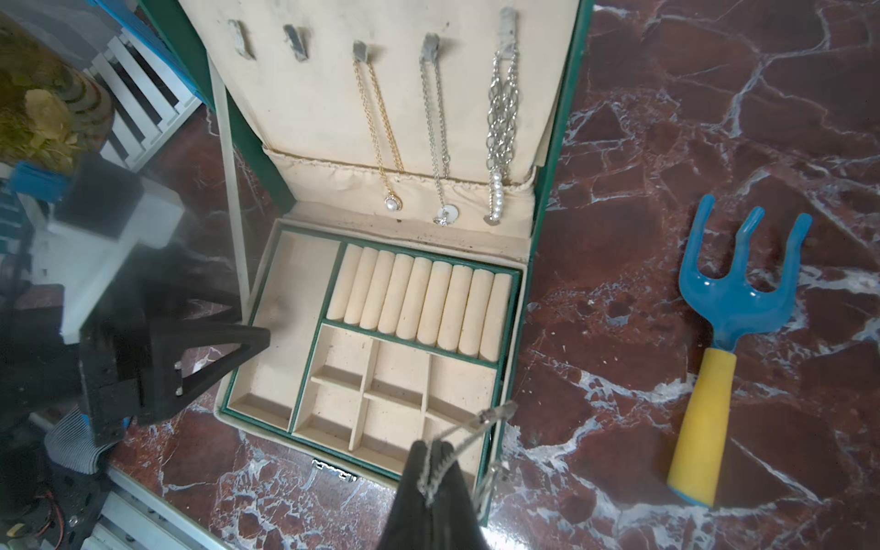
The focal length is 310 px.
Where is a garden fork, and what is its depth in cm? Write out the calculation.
Position in the image: (740, 310)
Edge pixels: (692, 503), (753, 209)
Size in pixels = sqrt((753 - 692)^2 + (503 - 209)^2) = 300 px
Actual size: about 21.5 cm
Depth = focal length * actual size / size in pixels = 310 * 21.5 / 300 = 22.2 cm
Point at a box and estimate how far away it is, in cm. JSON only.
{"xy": [349, 388], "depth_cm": 24.7}
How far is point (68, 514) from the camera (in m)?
0.319
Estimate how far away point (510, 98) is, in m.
0.168
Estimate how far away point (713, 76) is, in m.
0.290
